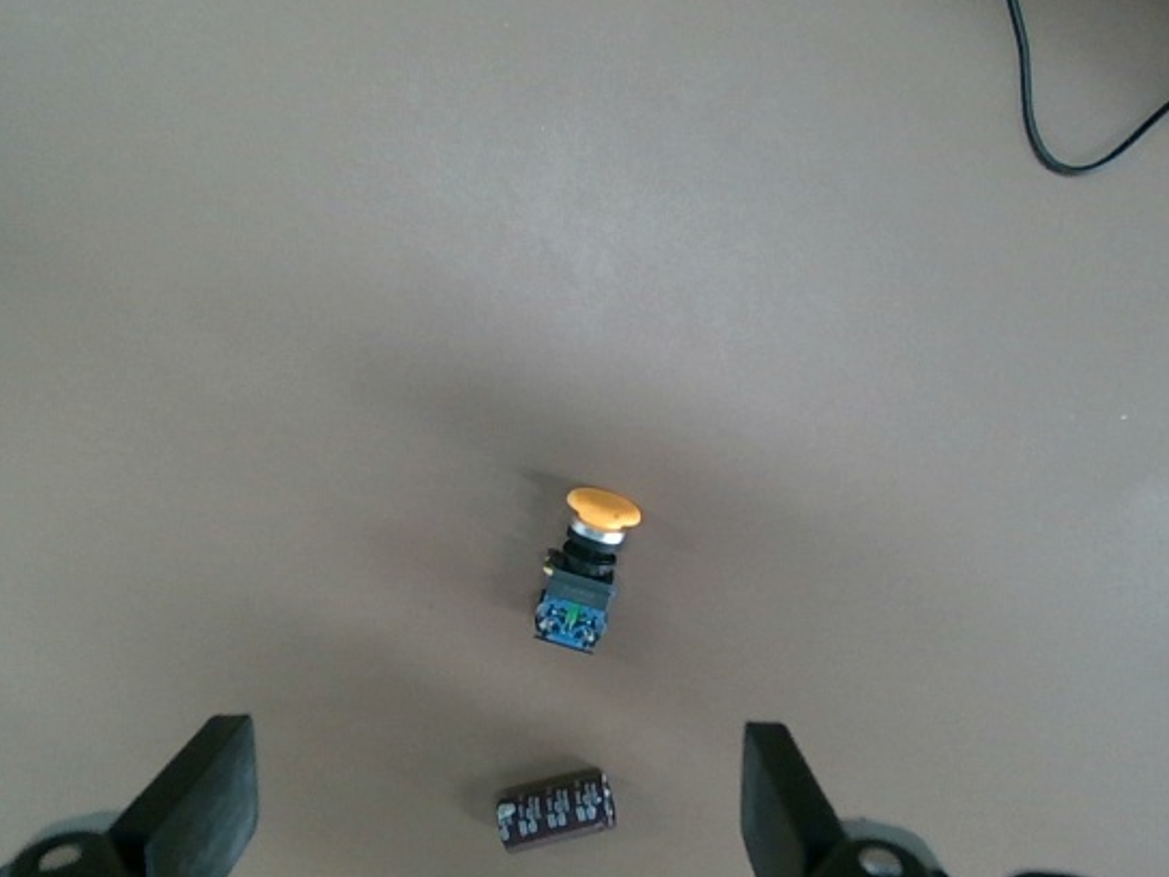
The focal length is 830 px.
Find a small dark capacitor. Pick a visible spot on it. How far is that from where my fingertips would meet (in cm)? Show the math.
Where the fingertips would meet: at (507, 742), depth: about 16.4 cm
Small dark capacitor: at (557, 809), depth: about 44.9 cm
Ahead = object depth - fingertip depth = 44.9 - 16.4 = 28.5 cm
Right of the fingertips: about 0.8 cm
Down from the fingertips: about 14.1 cm
Distance = sqrt(ahead^2 + right^2 + down^2) = sqrt(28.5^2 + 0.8^2 + 14.1^2) = 31.8 cm
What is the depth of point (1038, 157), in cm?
40.6
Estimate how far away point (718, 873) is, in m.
0.474
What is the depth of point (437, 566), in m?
0.455
